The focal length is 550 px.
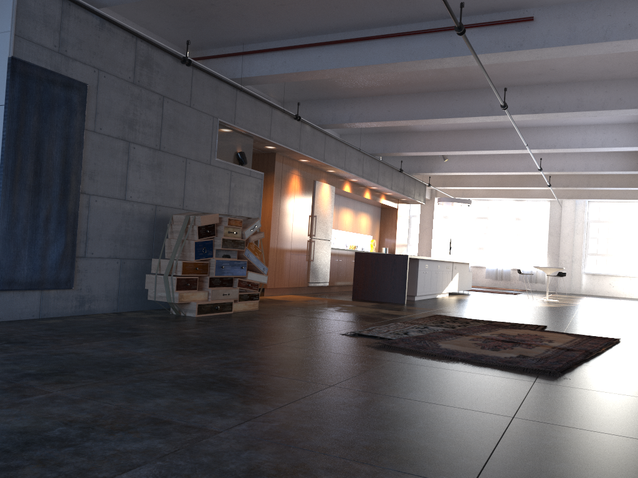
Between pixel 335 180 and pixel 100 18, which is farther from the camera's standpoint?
pixel 335 180

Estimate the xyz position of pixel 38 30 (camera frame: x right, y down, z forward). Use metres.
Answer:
(-3.00, -2.17, 5.44)

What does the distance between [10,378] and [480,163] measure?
14.0 meters

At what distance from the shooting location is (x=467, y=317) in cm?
882

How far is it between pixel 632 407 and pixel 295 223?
836 centimetres

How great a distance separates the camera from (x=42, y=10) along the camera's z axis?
17.9 feet

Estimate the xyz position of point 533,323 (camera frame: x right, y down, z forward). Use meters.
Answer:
(2.90, 1.11, 8.38)

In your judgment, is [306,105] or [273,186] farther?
[306,105]

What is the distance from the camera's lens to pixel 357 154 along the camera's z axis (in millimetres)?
12616

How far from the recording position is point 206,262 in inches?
272

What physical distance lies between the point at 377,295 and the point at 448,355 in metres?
6.17

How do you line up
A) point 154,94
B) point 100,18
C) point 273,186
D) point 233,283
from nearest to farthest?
point 100,18 → point 154,94 → point 233,283 → point 273,186

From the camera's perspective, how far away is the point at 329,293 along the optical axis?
1251 cm

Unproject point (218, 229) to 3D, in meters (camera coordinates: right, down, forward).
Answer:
(-1.60, -0.28, 7.09)

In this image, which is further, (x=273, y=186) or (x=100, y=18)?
(x=273, y=186)

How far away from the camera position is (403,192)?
51.3 feet

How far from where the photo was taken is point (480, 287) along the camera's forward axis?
885 inches

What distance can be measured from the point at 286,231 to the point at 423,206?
11992 millimetres

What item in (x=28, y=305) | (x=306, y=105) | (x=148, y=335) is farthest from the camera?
(x=306, y=105)

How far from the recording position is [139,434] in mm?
2347

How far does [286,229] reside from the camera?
10890 millimetres

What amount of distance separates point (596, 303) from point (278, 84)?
11030mm

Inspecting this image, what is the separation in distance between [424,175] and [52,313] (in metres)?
15.0
